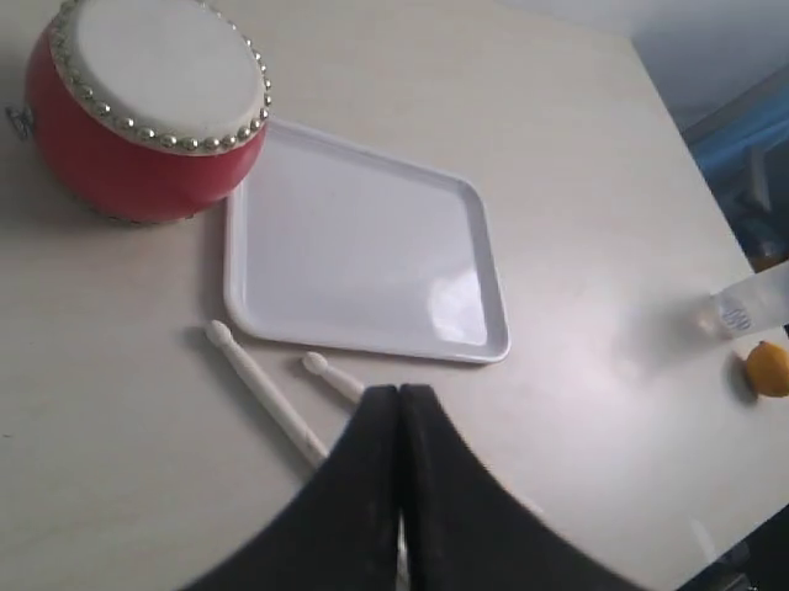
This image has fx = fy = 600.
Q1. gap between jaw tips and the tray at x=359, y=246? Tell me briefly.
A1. That's about 0.390 metres.

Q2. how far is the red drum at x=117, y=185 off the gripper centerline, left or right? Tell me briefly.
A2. 0.160 metres to the left.

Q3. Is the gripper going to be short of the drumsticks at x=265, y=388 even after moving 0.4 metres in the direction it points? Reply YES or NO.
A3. NO.

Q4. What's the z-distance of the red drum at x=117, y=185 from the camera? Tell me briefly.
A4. Roughly 0.353 metres from the viewpoint.

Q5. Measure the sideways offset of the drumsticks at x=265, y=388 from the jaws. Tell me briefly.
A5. For the drumsticks at x=265, y=388: 0.086 metres to the left.

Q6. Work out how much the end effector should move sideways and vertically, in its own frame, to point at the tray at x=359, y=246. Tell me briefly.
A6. You'd move 0.029 metres to the left and 0.089 metres down.

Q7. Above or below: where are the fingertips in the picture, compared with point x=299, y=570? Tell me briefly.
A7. The fingertips appear above point x=299, y=570 in the picture.

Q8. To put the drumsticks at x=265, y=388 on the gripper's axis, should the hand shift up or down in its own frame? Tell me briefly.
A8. Shift down.

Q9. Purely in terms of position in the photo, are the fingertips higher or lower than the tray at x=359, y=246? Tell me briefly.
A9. In the photo, the fingertips appear lower than the tray at x=359, y=246.

